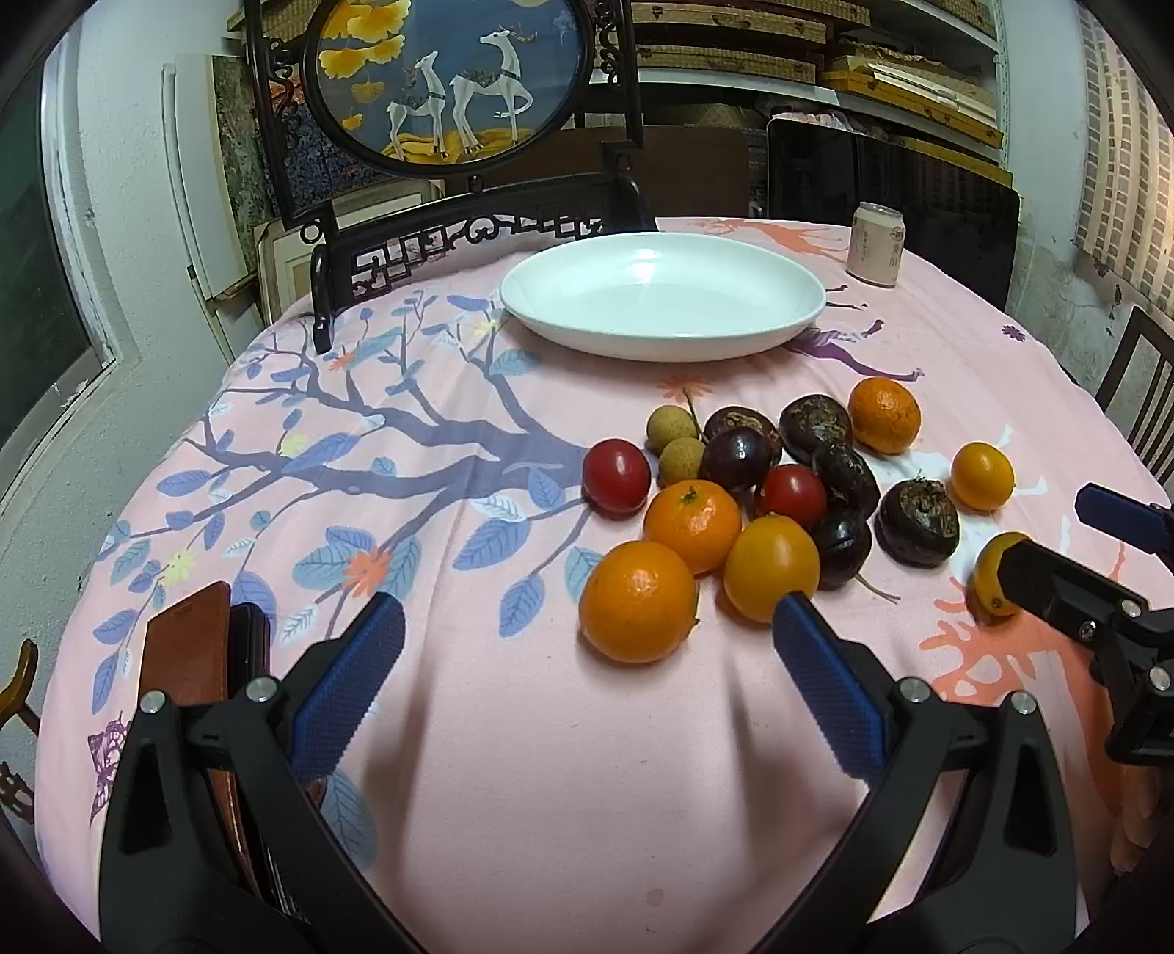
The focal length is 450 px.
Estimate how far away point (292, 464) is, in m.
0.240
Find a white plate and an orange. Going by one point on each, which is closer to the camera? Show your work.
White plate: pixel (637, 296), depth: about 36.0 cm
Orange: pixel (637, 604), depth: about 12.9 cm
Comparison: 12.9 < 36.0
Closer: orange
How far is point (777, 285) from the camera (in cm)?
35.1
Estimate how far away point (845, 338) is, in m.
0.305
